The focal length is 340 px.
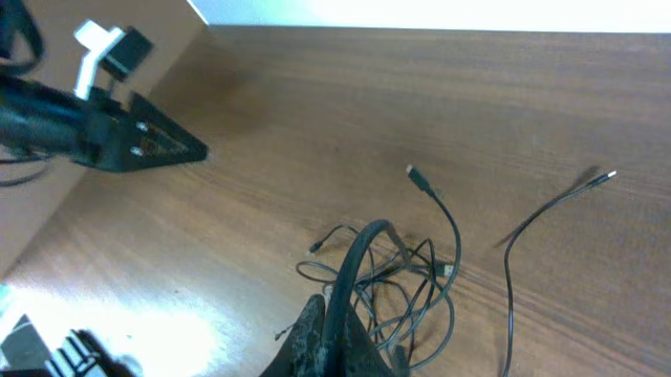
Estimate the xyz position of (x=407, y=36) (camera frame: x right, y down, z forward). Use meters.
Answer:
(0.139, -0.282, 0.631)

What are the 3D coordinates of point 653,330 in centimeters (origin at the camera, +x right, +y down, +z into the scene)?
(29.3, 13.0, 30.8)

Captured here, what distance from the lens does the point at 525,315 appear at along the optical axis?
35.0 cm

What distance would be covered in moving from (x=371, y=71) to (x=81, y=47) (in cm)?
66.9

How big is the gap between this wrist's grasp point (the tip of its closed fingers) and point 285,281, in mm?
399

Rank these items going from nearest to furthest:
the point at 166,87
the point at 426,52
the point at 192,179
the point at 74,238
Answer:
the point at 426,52 < the point at 192,179 < the point at 74,238 < the point at 166,87

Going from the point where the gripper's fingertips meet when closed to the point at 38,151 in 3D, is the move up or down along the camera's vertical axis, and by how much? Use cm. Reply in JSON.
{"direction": "up", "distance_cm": 6.5}

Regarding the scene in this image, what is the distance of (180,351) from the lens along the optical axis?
1.595 feet

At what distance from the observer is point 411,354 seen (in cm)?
37.2

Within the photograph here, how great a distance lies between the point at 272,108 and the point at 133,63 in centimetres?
37.9

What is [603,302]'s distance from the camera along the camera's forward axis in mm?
331

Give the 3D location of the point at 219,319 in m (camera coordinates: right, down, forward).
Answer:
(-0.162, 0.191, 0.487)

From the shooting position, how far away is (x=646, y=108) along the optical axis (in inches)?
15.94

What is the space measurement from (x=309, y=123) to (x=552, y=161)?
38.0 cm

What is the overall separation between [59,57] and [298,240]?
2.311 feet

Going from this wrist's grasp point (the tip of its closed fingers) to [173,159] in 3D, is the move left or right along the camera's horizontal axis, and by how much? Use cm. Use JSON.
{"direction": "left", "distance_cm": 14.1}

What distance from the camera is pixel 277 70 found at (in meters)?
0.738

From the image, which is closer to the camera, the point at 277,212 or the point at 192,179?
the point at 277,212

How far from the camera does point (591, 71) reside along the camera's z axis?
1.494 ft

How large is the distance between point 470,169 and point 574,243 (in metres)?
0.146

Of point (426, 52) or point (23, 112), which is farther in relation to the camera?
point (426, 52)

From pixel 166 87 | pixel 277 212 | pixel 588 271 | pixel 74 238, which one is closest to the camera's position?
pixel 588 271

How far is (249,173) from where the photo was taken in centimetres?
61.2

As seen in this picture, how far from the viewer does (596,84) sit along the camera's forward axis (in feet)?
1.457

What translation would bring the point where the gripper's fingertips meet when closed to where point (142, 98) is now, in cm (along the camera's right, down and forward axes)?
(-15.6, -10.7, 18.2)

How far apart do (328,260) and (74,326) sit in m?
0.486

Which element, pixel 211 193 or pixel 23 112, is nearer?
pixel 23 112
